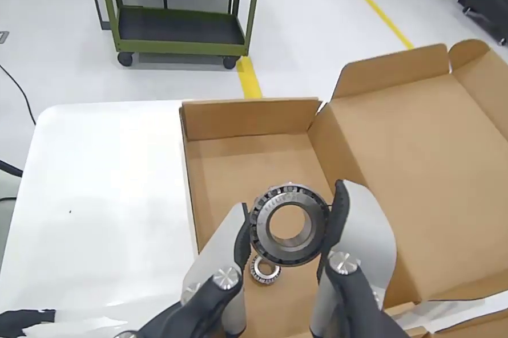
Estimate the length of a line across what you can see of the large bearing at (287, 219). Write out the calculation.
Physical span ≈ 3.9 cm
Opposite edges: (279, 264), (295, 184)
Span in pixels = √((295 - 279)² + (264 - 184)²) = 82 px
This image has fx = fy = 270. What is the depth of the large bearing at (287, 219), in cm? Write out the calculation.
Depth = focal length × physical span / span in pixels = 270 × 3.9 / 82 = 12.8 cm
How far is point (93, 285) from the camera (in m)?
0.30
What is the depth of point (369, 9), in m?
2.05
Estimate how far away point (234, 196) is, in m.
0.38
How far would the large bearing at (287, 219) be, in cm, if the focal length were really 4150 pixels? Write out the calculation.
Depth = focal length × physical span / span in pixels = 4150 × 3.9 / 82 = 197.4 cm
